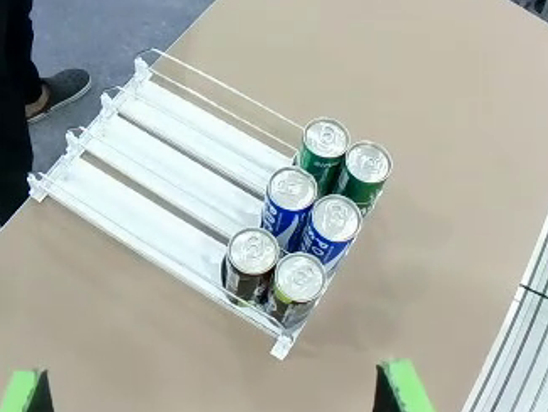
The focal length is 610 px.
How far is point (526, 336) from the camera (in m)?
0.827
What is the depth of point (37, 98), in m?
1.790
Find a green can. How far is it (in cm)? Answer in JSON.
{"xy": [326, 140], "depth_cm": 64.7}
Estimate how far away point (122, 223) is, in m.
0.745
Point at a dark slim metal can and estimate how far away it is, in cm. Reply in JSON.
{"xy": [252, 257], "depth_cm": 60.3}
